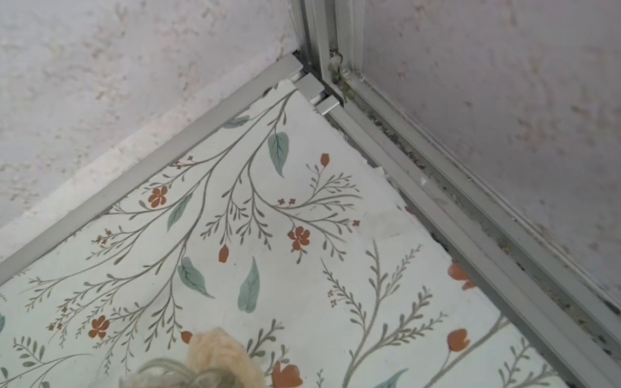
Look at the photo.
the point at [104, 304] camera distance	21 cm.
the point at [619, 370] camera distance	22 cm.
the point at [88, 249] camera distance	23 cm.
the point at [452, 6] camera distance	21 cm.
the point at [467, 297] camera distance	19 cm.
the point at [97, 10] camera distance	21 cm.
